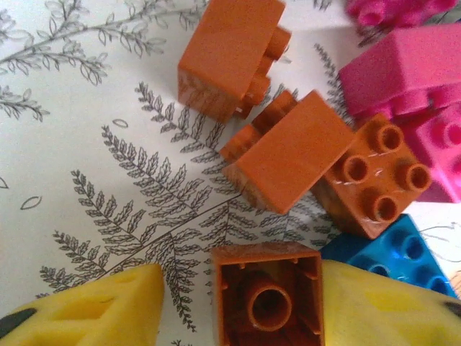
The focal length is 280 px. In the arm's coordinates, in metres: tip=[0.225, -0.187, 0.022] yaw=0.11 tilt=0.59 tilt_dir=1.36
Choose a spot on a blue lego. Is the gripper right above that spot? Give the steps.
Blue lego: pixel (399, 255)
Where the gripper would land: (238, 276)
Error right in the image ≈ 0.051 m
Error up in the image ≈ 0.006 m
Image right, in the arm's axes = (cos(yaw), sin(yaw)) = (cos(0.11), sin(0.11)) = (0.994, 0.110)
Image up, in the arm's axes = (-sin(yaw), cos(yaw)) = (-0.110, 0.994)
Move = error right × image right + error up × image up = 0.051 × (0.994, 0.110) + 0.006 × (-0.110, 0.994) = (0.050, 0.012) m
New position = tip + move = (0.225, -0.187) + (0.050, 0.012) = (0.275, -0.175) m
Distance to move = √(0.050² + 0.012²) = 0.051 m
Lined up (within 0.02 m)? 0.051 ≥ 0.02, so no
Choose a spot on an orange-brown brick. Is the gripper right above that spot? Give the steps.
Orange-brown brick: pixel (378, 176)
Where the gripper would land: (238, 276)
Error right in the image ≈ 0.046 m
Error up in the image ≈ 0.032 m
Image right, in the arm's axes = (cos(yaw), sin(yaw)) = (cos(0.11), sin(0.11)) = (0.994, 0.110)
Image up, in the arm's axes = (-sin(yaw), cos(yaw)) = (-0.110, 0.994)
Move = error right × image right + error up × image up = 0.046 × (0.994, 0.110) + 0.032 × (-0.110, 0.994) = (0.042, 0.037) m
New position = tip + move = (0.225, -0.187) + (0.042, 0.037) = (0.267, -0.150) m
Distance to move = √(0.042² + 0.037²) = 0.056 m
Lined up (within 0.02 m)? 0.056 ≥ 0.02, so no
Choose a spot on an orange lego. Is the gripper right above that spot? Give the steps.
Orange lego: pixel (235, 43)
Where the gripper would land: (238, 276)
Error right in the image ≈ -0.005 m
Error up in the image ≈ 0.067 m
Image right, in the arm's axes = (cos(yaw), sin(yaw)) = (cos(0.11), sin(0.11)) = (0.994, 0.110)
Image up, in the arm's axes = (-sin(yaw), cos(yaw)) = (-0.110, 0.994)
Move = error right × image right + error up × image up = -0.005 × (0.994, 0.110) + 0.067 × (-0.110, 0.994) = (-0.012, 0.066) m
New position = tip + move = (0.225, -0.187) + (-0.012, 0.066) = (0.213, -0.121) m
Distance to move = √((-0.012)² + 0.066²) = 0.067 m
Lined up (within 0.02 m)? 0.067 ≥ 0.02, so no
